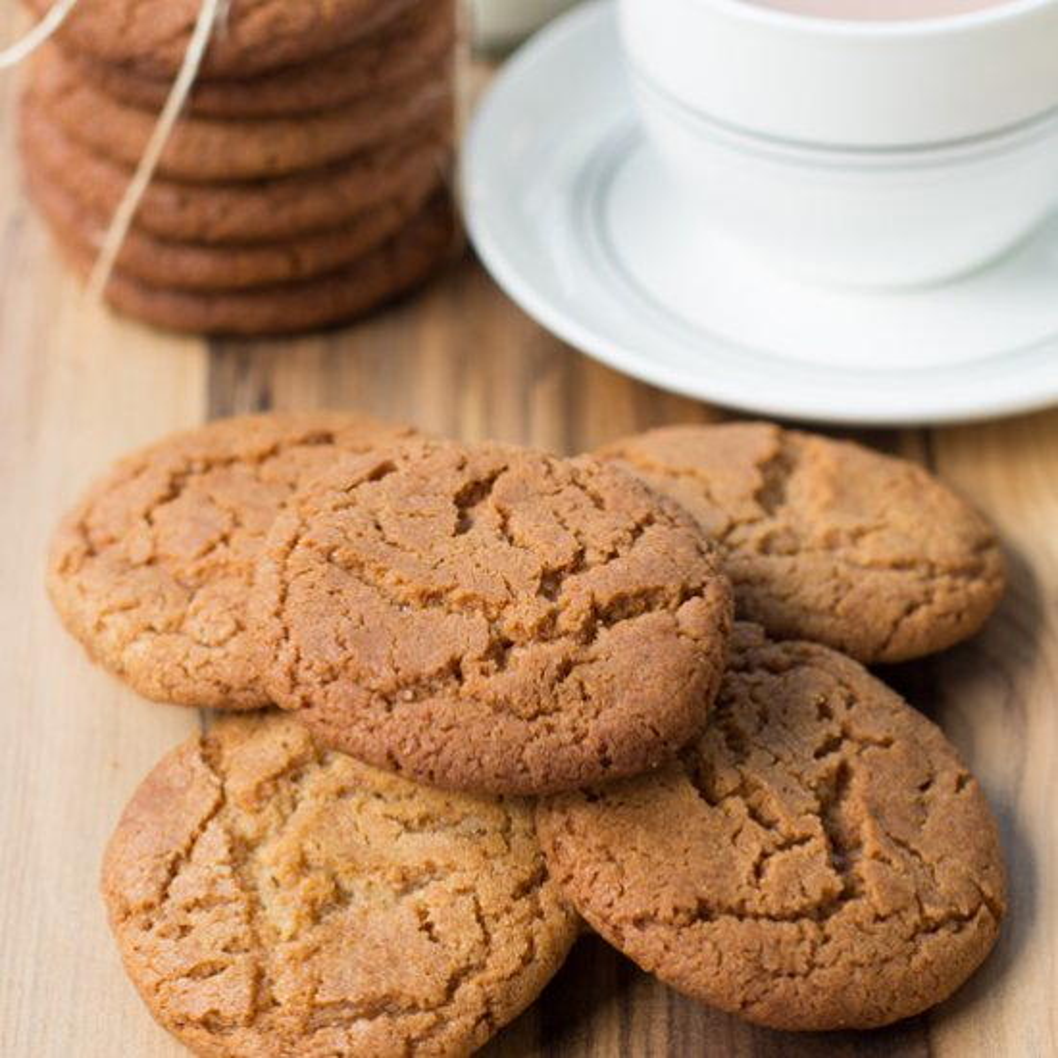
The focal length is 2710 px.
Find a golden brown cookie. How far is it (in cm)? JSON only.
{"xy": [491, 618], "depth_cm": 42.7}
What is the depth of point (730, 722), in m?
0.442
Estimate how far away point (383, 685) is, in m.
0.416
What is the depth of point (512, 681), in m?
0.418
